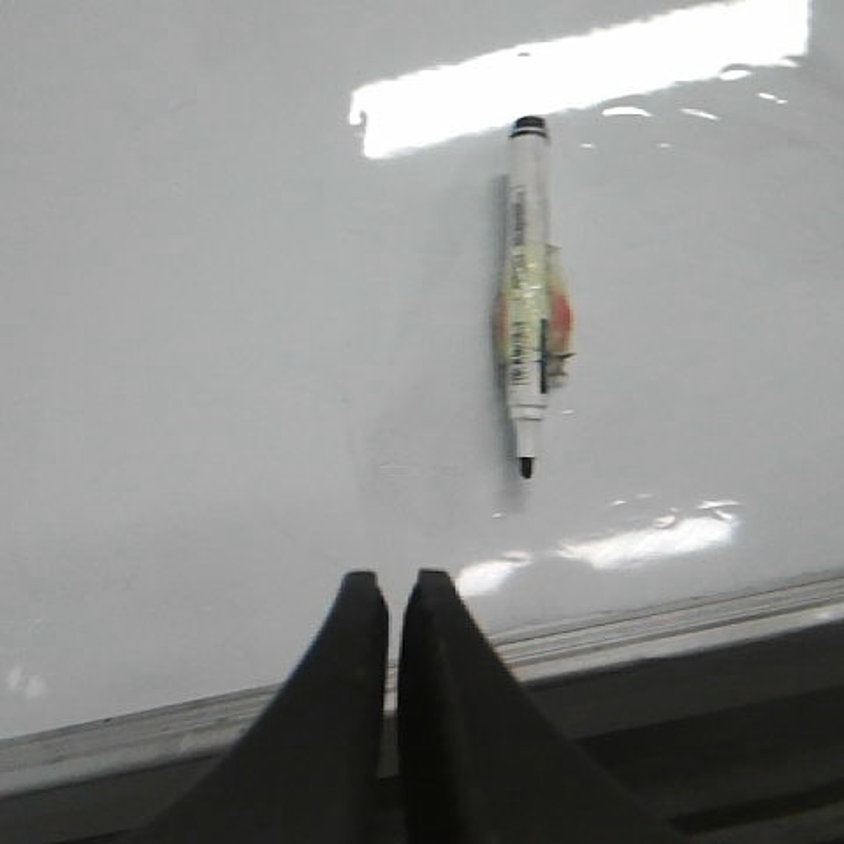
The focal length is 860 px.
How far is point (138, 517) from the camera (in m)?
0.327
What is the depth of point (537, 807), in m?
0.066
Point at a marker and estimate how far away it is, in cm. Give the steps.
Location: (531, 306)
Opposite edges: (533, 116), (533, 468)
Apparent span = 468 - 116 = 352 px
Real span ≈ 13.5 cm
Distance from the camera = focal length * real span / apparent span = 860 * 13.5 / 352 = 33.0 cm
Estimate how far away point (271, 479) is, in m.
0.330
